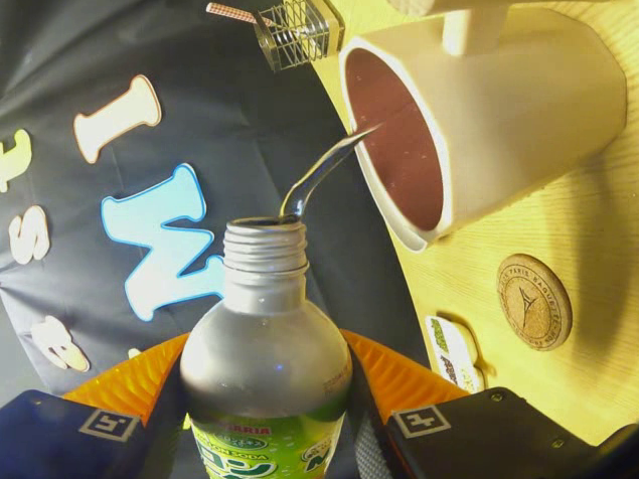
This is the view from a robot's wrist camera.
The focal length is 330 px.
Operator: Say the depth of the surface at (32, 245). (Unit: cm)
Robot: approx. 75.2 cm
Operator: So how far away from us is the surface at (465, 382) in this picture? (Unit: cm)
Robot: approx. 35.6 cm
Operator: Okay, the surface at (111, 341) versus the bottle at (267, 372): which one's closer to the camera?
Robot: the bottle at (267, 372)
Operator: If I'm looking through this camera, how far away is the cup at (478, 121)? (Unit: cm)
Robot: approx. 8.0 cm
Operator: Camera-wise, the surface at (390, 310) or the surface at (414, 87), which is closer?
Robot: the surface at (414, 87)
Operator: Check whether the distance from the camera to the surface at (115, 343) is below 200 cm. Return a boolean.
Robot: true
